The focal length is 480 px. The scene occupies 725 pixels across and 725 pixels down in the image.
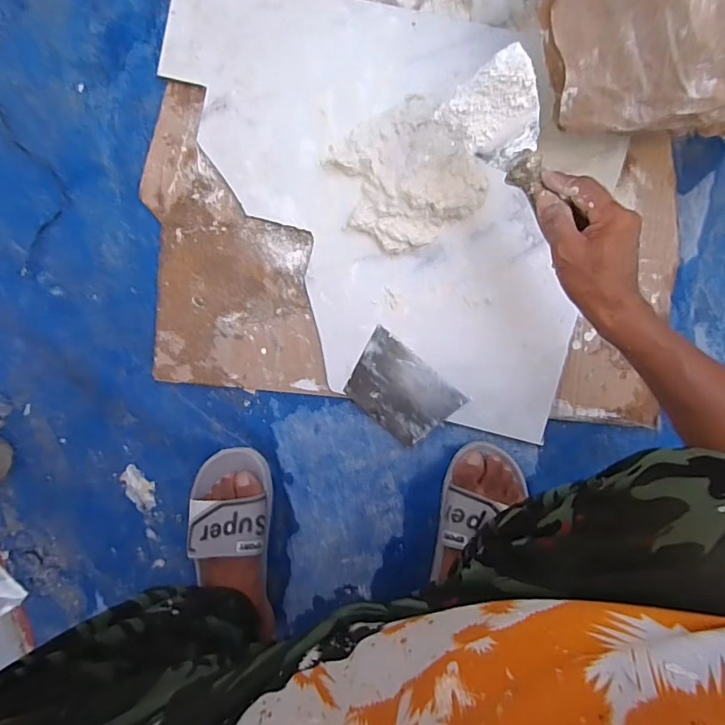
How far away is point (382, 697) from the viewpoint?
26.3cm

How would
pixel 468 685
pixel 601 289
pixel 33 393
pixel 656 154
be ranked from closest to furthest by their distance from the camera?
pixel 468 685
pixel 601 289
pixel 656 154
pixel 33 393

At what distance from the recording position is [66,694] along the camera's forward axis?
1.217 ft

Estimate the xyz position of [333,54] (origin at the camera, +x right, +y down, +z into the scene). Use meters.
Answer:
(-0.037, -0.394, 0.609)

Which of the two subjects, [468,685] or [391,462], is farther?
[391,462]

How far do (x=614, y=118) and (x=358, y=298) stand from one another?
0.336 metres

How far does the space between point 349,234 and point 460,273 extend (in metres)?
0.154

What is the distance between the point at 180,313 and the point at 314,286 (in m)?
0.190

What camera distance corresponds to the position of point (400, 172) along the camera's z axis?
57.4cm

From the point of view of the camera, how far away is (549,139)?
607 millimetres

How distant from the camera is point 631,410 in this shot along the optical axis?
2.063 feet

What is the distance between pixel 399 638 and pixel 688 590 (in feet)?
0.580

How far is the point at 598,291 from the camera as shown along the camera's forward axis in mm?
408

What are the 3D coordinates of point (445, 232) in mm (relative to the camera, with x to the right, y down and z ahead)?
(108, -168, 620)

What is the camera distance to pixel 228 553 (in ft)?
2.007

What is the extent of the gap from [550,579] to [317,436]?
400mm

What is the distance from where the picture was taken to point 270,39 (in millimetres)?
618

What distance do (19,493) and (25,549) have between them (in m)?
0.089

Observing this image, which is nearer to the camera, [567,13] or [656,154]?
[567,13]

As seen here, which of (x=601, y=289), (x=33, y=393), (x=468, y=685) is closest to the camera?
(x=468, y=685)

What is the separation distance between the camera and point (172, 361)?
2.167ft

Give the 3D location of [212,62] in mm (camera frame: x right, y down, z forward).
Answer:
(-196, -393, 625)

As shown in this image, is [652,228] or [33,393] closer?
[652,228]
